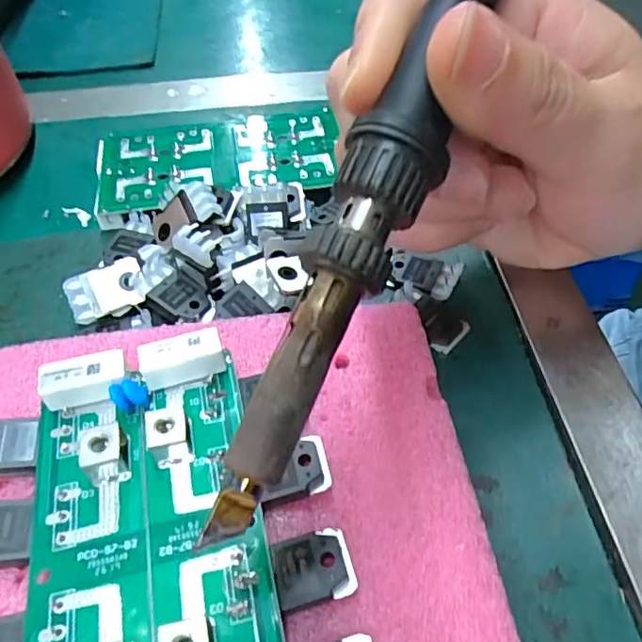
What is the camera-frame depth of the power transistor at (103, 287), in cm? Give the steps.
Edges: (65, 296), (140, 269)
Physical span parallel to the image plane ~ 2.7 cm
Span in the image = sqrt((140 - 65)**2 + (296 - 269)**2) = 80 px
Focal length ~ 580 px
Distance from the camera = focal length * physical span / span in the image = 580 * 2.7 / 80 = 19.6 cm
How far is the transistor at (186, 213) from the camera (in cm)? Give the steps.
Edges: (153, 232), (216, 196)
Physical span parallel to the image plane ~ 2.6 cm
Span in the image = sqrt((216 - 153)**2 + (232 - 196)**2) = 73 px
Distance from the camera = focal length * physical span / span in the image = 580 * 2.6 / 73 = 20.7 cm
